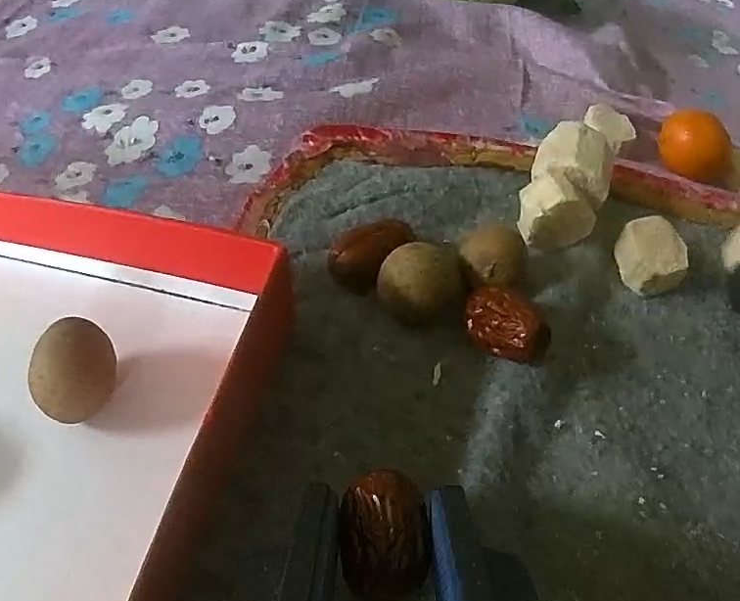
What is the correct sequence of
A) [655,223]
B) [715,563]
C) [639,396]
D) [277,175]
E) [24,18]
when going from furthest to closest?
1. [24,18]
2. [277,175]
3. [655,223]
4. [639,396]
5. [715,563]

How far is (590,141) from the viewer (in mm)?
194

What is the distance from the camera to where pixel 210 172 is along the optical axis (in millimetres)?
223

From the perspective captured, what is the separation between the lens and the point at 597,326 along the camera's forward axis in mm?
180

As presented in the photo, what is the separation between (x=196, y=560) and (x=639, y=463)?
4.64 inches

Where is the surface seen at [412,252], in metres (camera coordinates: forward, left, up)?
(0.167, -0.012, 0.014)

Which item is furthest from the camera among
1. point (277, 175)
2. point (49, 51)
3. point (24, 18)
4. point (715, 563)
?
point (24, 18)

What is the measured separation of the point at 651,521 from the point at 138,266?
162 mm

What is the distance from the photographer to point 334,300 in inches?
7.01

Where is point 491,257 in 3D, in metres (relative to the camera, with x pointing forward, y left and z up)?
(0.172, -0.035, 0.013)

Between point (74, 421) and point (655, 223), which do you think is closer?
point (74, 421)

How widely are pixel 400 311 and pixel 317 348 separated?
1.00 inches

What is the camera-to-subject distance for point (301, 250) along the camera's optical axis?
0.189m

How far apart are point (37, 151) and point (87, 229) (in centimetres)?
10.3

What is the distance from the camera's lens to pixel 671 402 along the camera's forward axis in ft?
0.537

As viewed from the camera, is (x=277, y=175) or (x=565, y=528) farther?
(x=277, y=175)

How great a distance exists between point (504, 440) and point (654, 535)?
0.158ft

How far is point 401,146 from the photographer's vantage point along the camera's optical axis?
225 mm

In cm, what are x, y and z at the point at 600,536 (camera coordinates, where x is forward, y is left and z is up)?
(13.5, -5.8, -5.8)

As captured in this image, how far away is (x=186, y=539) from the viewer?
11.5cm

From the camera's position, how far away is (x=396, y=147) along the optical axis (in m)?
0.224

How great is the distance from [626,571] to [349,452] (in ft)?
0.252
